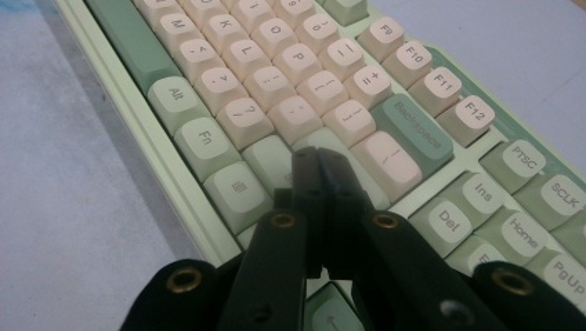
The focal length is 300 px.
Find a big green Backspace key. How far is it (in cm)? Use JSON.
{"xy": [413, 134], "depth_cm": 12.3}
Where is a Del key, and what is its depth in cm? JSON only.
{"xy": [448, 222], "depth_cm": 11.0}
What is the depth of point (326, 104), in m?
0.13
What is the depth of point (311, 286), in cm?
8.3
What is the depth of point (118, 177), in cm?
12.7
